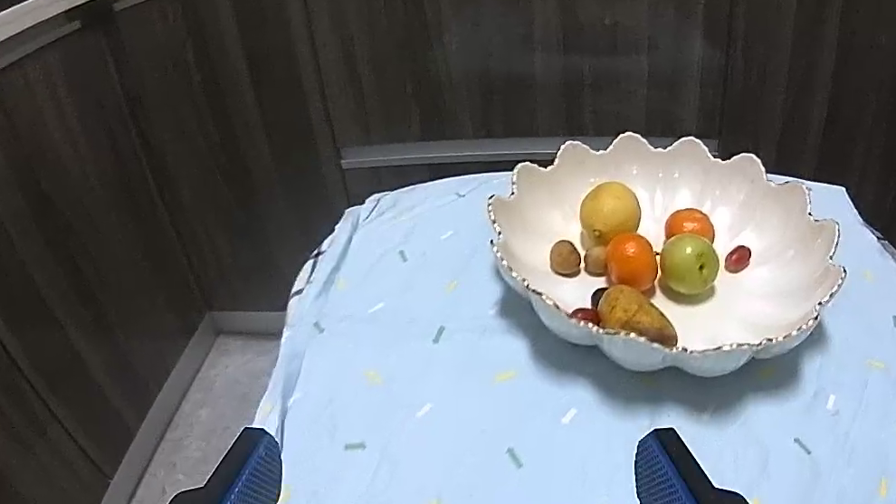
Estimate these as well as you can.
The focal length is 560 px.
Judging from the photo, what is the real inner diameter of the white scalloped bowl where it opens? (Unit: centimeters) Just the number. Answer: 26.8
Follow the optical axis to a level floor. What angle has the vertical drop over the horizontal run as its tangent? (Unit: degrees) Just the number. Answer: 35
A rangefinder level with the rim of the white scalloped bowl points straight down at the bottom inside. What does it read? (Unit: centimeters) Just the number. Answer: 6.0
